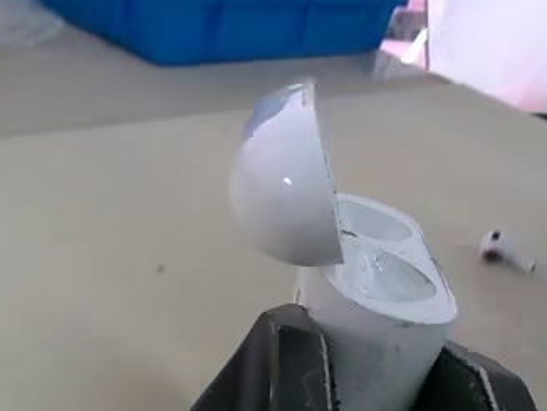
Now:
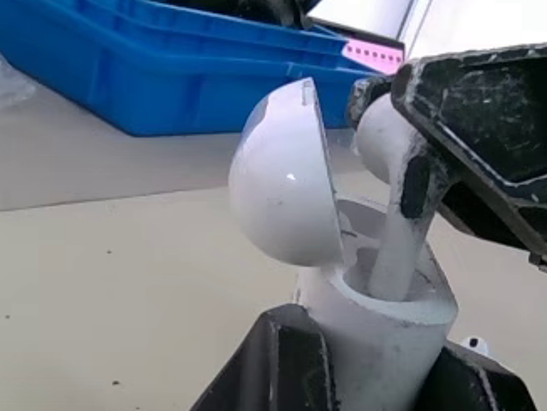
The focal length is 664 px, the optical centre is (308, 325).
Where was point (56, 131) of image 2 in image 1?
[85, 64]
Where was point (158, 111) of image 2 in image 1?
[181, 40]
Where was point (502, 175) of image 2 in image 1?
moved
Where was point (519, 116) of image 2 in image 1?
moved
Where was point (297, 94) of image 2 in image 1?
on the gripper
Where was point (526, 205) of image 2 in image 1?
moved
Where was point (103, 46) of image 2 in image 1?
out of view
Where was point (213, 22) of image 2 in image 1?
out of view
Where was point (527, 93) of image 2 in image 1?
moved
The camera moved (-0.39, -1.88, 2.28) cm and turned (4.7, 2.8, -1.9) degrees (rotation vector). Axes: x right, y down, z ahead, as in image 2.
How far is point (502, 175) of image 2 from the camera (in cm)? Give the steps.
Same point in image 1: it moved, so can't triangulate
Depth by eye ≈ 7.0 cm
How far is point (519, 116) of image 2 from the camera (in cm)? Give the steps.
Same point in image 1: it moved, so can't triangulate
Depth by eye ≈ 6.8 cm
